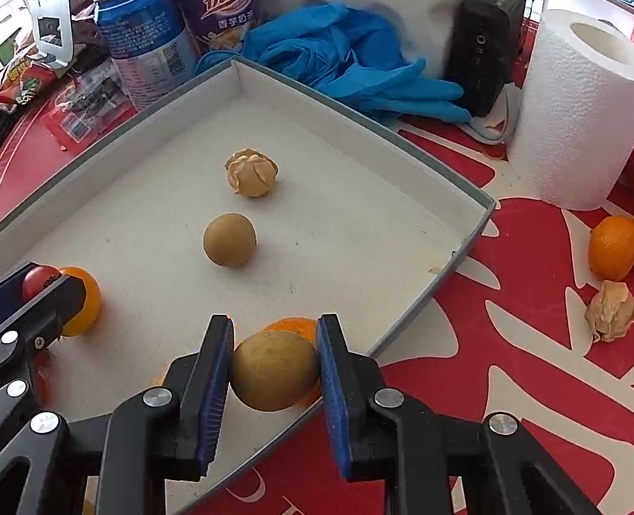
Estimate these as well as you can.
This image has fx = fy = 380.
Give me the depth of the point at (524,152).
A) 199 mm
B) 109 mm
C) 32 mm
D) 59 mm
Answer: A)
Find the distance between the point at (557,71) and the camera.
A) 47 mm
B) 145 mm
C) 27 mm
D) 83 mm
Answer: B)
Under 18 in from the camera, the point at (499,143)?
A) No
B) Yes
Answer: B)
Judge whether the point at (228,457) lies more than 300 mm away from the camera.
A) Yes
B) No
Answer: B)
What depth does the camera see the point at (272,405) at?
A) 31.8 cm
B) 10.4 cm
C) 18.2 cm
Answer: B)
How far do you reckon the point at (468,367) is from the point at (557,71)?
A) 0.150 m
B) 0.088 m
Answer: A)
